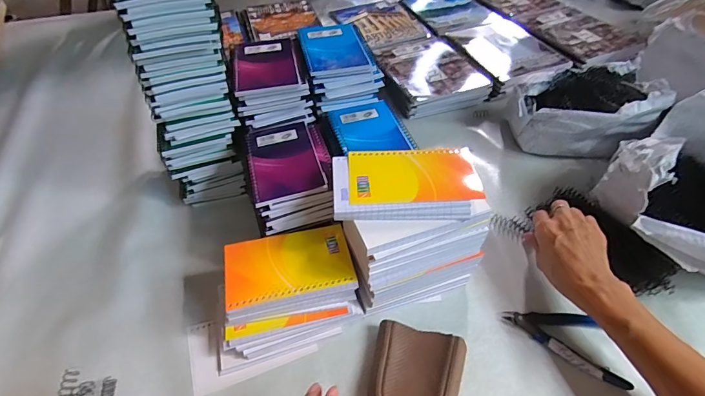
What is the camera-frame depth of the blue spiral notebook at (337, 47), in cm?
53.4
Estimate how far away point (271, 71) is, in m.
0.505
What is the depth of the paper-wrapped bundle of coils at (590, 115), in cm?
58.5
